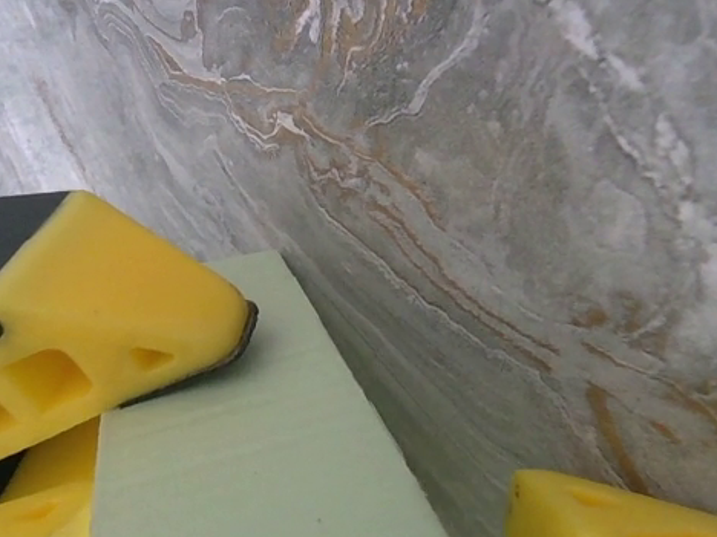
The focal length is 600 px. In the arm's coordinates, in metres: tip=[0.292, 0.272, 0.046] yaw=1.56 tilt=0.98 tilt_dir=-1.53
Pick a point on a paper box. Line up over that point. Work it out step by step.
Paper box: at (259, 490)
Where the gripper would land: (461, 418)
Error right in the image ≈ 0.006 m (measured parallel to the ground, though from here the point appears left of the landing spot)
Error up in the image ≈ 0.016 m (measured parallel to the ground, though from here the point appears below the landing spot)
Image right, in the arm's axes = (cos(yaw), sin(yaw)) = (cos(1.56), sin(1.56)) = (0.011, 1.000)
Image up, in the arm's axes = (-sin(yaw), cos(yaw)) = (-1.000, 0.011)
Move = error right × image right + error up × image up = 0.006 × (0.011, 1.000) + 0.016 × (-1.000, 0.011) = (-0.016, 0.006) m
Goal = tip + move = (0.292, 0.272) + (-0.016, 0.006) = (0.276, 0.278) m
Length of the move = √((-0.016)² + 0.006²) = 0.017 m
Lined up before the move (within 0.02 m)? 0.017 < 0.02, so yes
